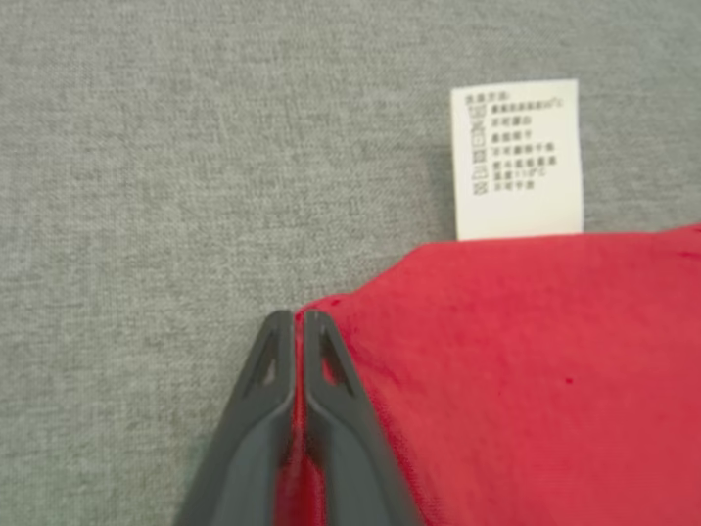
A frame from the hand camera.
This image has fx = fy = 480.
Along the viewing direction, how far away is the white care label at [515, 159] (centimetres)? Looks like 10.2 cm.
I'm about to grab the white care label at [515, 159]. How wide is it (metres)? Looks like 0.027 m.
